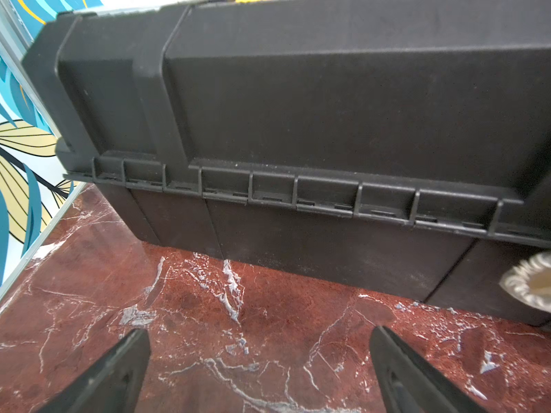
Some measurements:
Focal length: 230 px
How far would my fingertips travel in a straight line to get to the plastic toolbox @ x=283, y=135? Around 8.8 cm, I'd say.
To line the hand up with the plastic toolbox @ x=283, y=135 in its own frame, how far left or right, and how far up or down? The gripper should go 1.2 cm to the right and 6.5 cm up.
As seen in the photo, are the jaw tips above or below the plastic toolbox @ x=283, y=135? The jaw tips appear below the plastic toolbox @ x=283, y=135 in the photo.
